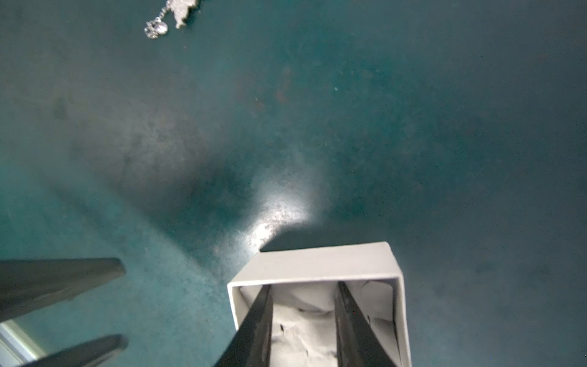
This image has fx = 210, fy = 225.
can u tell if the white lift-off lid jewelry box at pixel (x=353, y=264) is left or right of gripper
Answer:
Going by the photo, right.
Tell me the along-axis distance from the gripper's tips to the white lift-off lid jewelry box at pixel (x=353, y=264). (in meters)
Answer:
Roughly 0.005m.
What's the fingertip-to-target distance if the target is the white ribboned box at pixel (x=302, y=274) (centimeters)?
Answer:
Around 1.1cm, I'd say.
